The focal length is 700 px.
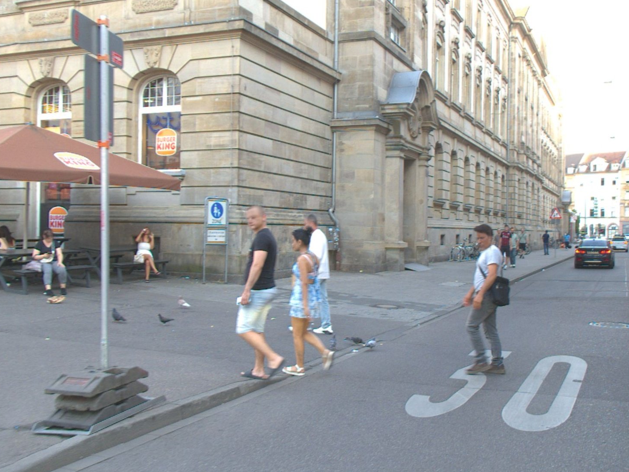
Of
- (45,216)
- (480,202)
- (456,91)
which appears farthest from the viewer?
(480,202)

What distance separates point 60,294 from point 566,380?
34.2ft

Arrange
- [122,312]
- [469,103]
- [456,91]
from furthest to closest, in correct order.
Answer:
1. [469,103]
2. [456,91]
3. [122,312]

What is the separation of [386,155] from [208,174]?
26.3ft

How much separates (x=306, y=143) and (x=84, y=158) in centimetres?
797

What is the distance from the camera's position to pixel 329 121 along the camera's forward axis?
23.7 metres

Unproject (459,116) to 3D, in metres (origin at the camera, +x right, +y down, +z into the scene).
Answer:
(8.11, -6.33, 38.57)

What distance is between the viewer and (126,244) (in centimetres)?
1936

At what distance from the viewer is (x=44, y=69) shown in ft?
68.1

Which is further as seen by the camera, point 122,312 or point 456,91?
point 456,91

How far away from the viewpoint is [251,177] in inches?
738

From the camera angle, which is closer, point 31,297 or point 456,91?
point 31,297

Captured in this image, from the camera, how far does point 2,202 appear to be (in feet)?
71.0

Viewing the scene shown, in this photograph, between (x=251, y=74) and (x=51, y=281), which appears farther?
(x=251, y=74)

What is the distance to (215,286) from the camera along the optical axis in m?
16.7

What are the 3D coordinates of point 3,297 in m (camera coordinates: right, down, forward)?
(-5.88, 1.10, 13.31)

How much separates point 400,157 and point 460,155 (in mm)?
15045

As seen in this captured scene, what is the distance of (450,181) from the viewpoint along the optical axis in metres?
38.0

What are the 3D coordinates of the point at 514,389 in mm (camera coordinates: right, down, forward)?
(2068, 1510, 7138)

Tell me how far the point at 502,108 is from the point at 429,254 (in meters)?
27.2

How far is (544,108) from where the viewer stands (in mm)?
78717

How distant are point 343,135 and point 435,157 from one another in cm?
1059

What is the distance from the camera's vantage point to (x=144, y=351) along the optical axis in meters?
8.68
